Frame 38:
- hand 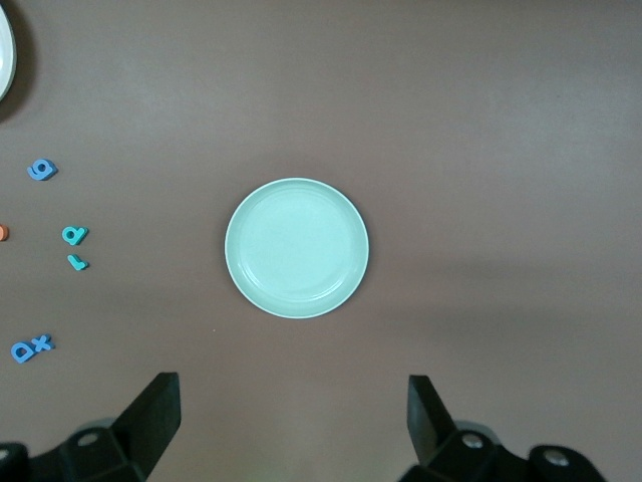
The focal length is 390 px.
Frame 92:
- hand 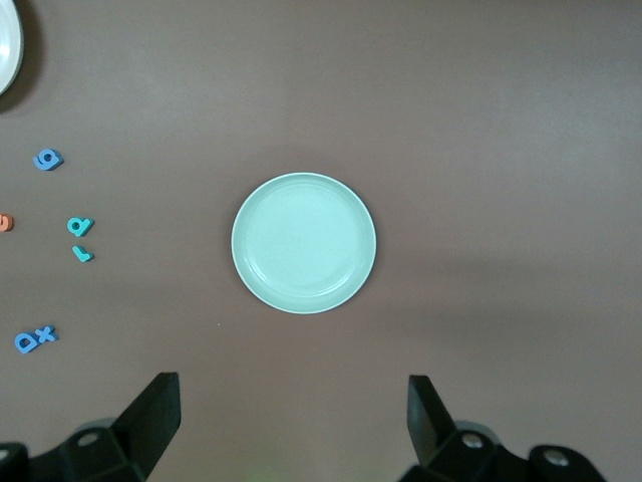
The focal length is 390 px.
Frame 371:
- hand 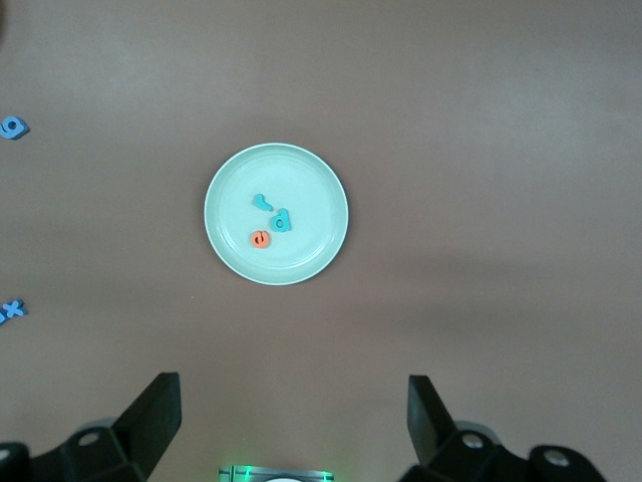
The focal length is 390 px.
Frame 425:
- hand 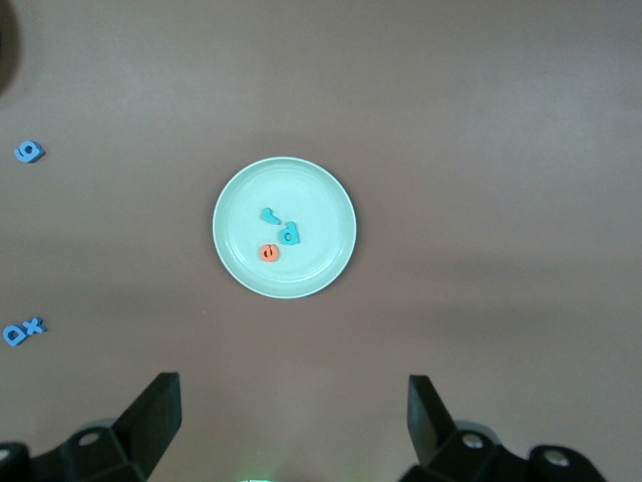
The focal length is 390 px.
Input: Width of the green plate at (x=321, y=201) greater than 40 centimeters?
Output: No.
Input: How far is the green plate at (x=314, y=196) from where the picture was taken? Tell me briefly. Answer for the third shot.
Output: 55.2 centimeters from the camera.
